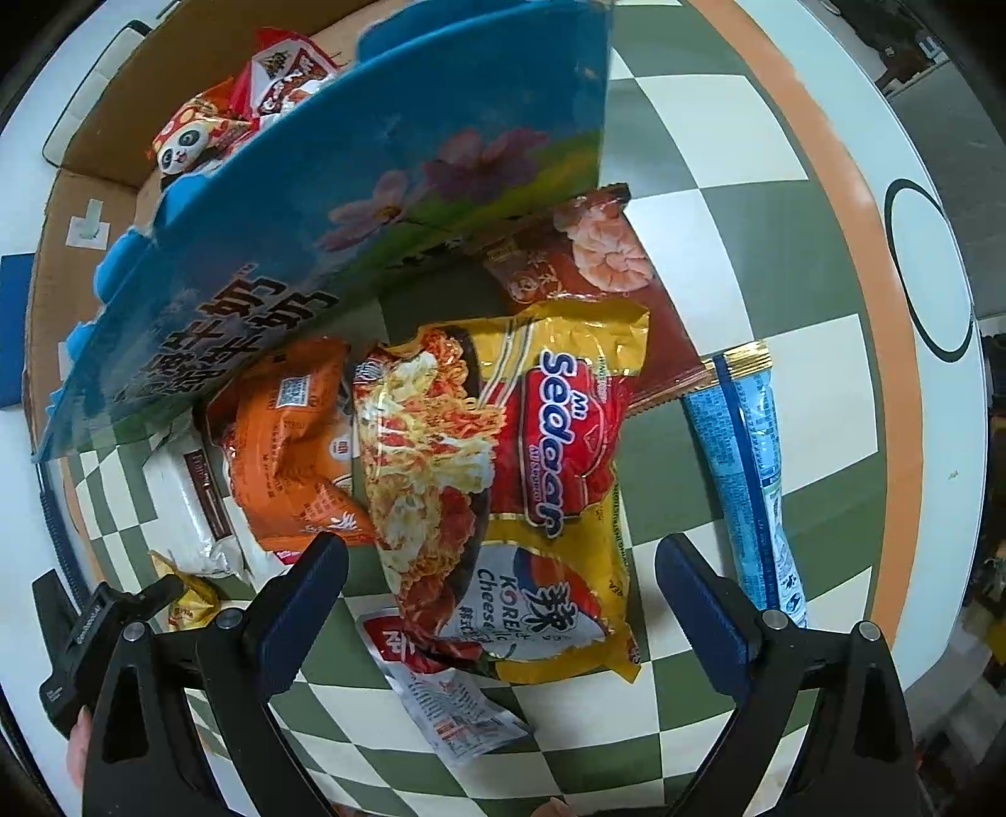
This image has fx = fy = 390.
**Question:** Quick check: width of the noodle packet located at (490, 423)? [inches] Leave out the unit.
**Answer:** 3.9

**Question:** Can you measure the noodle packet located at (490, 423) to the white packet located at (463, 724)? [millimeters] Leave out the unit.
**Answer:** 192

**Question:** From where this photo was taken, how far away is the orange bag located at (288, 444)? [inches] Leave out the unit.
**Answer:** 5.9

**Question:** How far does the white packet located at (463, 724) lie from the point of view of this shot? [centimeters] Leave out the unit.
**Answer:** 18.6

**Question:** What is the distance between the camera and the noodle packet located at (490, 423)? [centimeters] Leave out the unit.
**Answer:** 13.5

